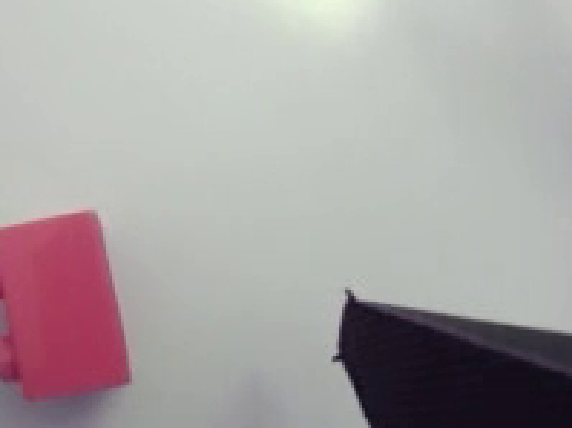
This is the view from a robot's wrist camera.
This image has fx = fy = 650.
How far off is the spot at <326, 374> from whoever took this picture (centimetres)? Round it. -> 15 centimetres
Say how far the spot at <168, 33> is from the spot at <268, 311>. [centimetres] Round it. -> 7 centimetres
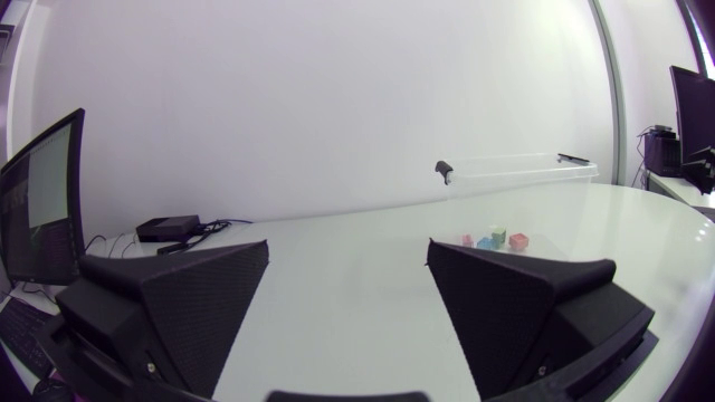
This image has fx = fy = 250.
How far off is the spot at <131, 154> from whoever took this picture (centimetres)? Round it. -> 73 centimetres
Say how far the spot at <131, 154> is from the spot at <364, 284>. [centimetres] Round it. -> 99 centimetres
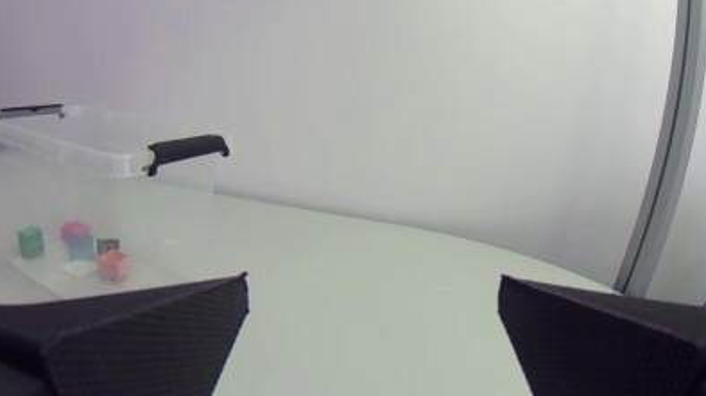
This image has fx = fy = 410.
How far off is the spot at <490, 67> from whoever took this picture (centimetres)? Round it. -> 74 centimetres
Say how far the spot at <490, 67> is from the spot at <371, 108>. [centimetres] Round it. -> 25 centimetres
